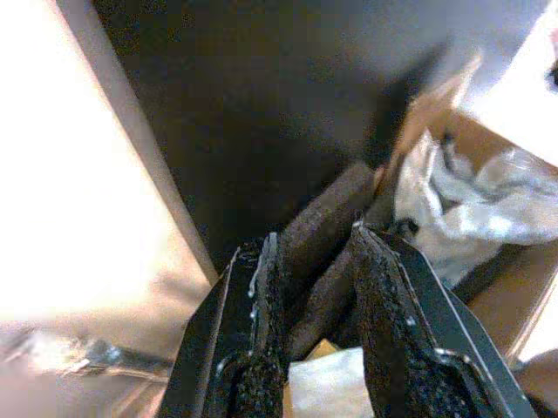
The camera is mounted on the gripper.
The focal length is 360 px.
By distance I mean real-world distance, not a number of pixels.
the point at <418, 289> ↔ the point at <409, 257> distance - 1.0 cm
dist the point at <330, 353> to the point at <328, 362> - 1.1 cm
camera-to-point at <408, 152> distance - 43.1 cm
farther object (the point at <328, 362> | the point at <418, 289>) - the point at <328, 362>
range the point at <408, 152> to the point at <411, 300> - 39.5 cm
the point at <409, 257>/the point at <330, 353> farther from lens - the point at <330, 353>
